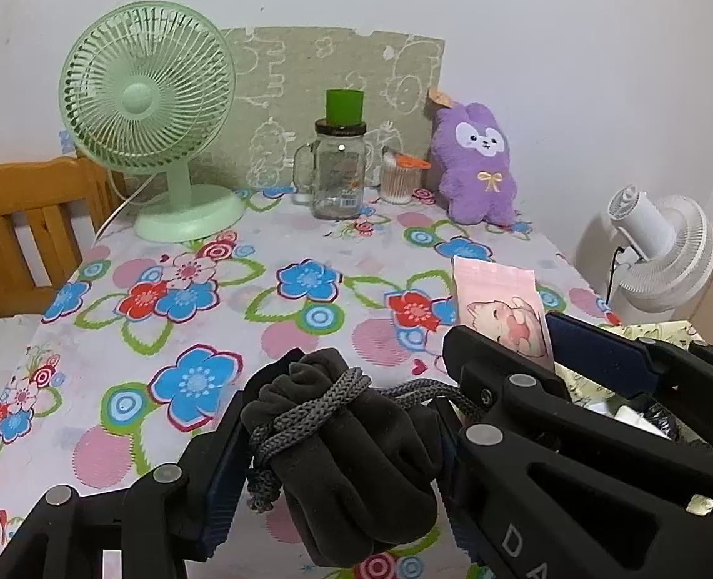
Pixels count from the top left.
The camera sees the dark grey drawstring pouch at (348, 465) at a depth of 0.09 meters.
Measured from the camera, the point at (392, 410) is 0.10 meters away.
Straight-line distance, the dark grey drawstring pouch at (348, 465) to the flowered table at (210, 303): 0.33 meters.
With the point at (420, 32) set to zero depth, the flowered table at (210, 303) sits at -0.14 meters.
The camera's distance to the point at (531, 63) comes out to 0.57 meters.
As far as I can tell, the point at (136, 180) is 0.59 meters from the camera.
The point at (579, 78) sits 0.59 meters from the camera.
